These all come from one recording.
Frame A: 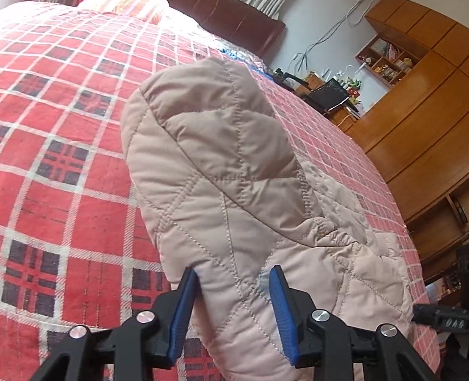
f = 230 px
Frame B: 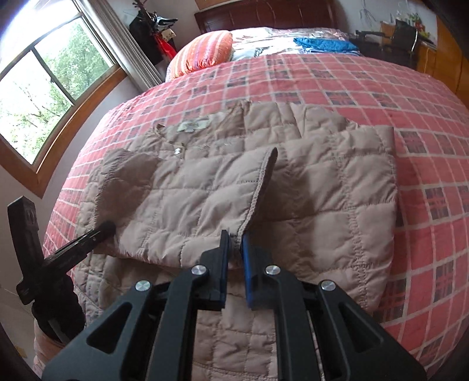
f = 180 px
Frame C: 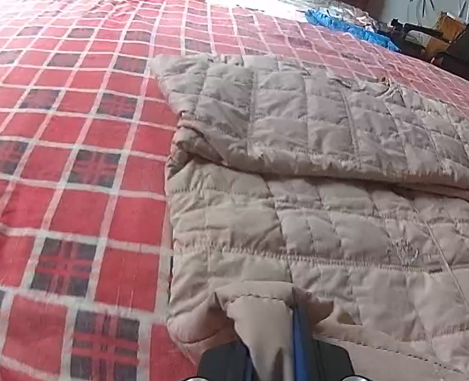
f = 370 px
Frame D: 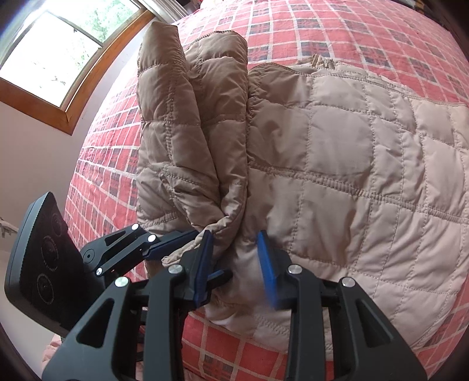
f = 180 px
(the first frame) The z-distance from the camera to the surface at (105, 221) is 164 millimeters.
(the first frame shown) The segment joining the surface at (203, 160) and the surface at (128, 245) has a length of 93 millimeters.
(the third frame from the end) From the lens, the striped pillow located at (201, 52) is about 988 millimeters away.
